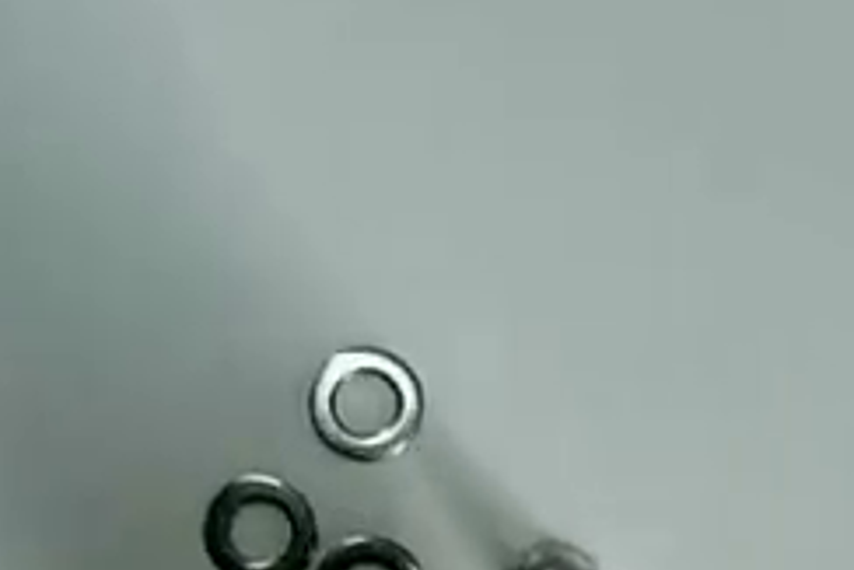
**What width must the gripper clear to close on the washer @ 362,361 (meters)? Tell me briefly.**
Approximately 0.019m.

